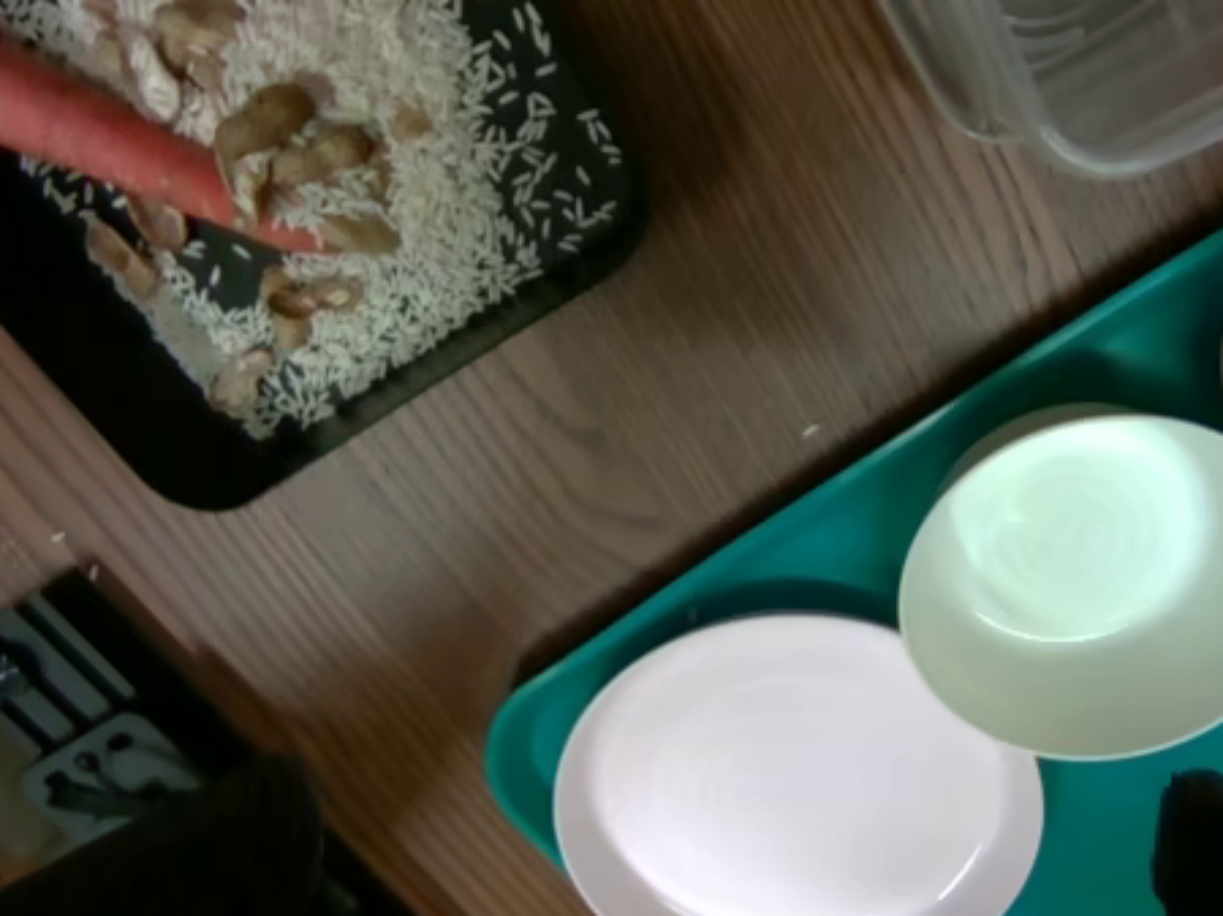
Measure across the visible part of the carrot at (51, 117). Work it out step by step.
Physical size: about 2.5 cm
Opposite edges: (37, 157), (67, 75)
Size in pixels = sqrt((67 - 37)^2 + (157 - 75)^2) = 87 px
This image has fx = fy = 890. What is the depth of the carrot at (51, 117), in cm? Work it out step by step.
Distance from the camera = focal length * physical size / size in pixels = 890 * 2.5 / 87 = 25.6 cm
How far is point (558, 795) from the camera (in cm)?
34.0
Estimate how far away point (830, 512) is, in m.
0.307
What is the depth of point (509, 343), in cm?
29.4
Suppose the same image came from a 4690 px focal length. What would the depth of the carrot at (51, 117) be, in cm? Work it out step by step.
Distance from the camera = focal length * physical size / size in pixels = 4690 * 2.5 / 87 = 134.8 cm
